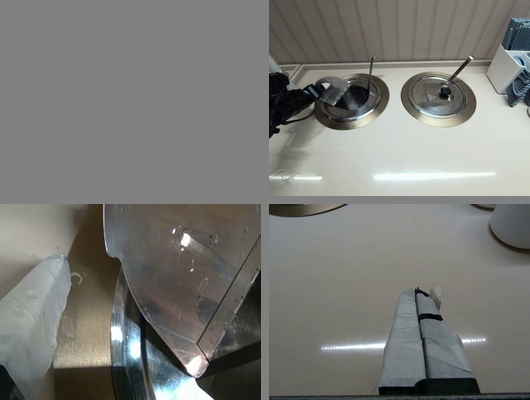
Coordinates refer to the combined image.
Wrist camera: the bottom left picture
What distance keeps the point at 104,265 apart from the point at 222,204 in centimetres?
7.8

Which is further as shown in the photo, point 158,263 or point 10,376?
point 158,263

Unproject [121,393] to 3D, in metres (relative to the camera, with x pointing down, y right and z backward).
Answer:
(0.045, -0.004, -0.155)

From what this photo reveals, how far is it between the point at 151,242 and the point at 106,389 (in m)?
0.075

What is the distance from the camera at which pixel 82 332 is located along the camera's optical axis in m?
0.153

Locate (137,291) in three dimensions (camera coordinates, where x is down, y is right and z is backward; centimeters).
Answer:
(-0.6, 0.4, -14.9)

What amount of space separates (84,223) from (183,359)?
0.091m

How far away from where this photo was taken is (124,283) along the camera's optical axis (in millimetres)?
164

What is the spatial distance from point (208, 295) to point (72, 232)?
0.085m

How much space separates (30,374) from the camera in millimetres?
92

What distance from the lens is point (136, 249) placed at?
0.143 metres

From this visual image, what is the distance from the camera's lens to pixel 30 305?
0.326 feet

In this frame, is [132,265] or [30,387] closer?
[30,387]

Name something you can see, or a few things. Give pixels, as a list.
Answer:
- bronze rim ring (83, 341)

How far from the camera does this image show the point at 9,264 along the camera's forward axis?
0.510ft

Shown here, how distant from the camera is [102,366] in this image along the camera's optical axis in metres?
0.154

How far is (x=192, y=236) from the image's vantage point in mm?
163

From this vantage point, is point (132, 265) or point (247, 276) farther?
point (247, 276)
